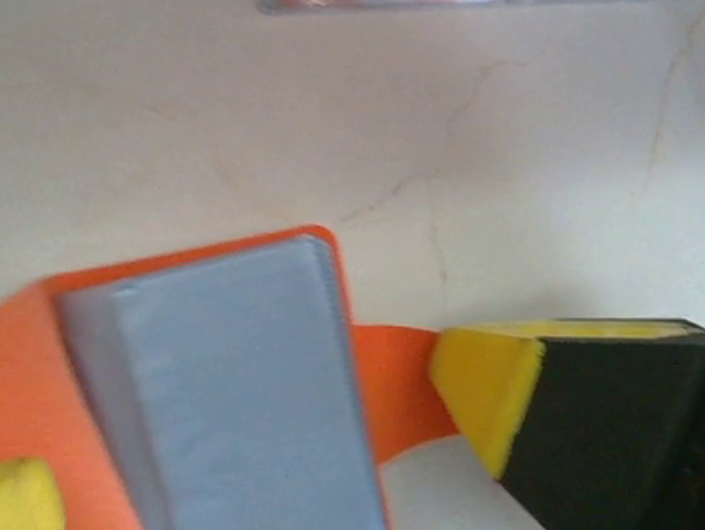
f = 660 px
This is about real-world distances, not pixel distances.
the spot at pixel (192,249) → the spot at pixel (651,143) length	21 centimetres.
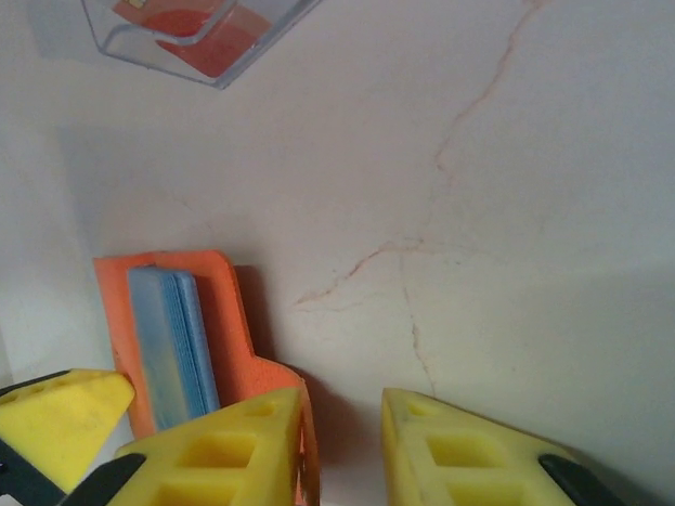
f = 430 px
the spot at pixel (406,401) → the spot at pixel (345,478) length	4 centimetres.
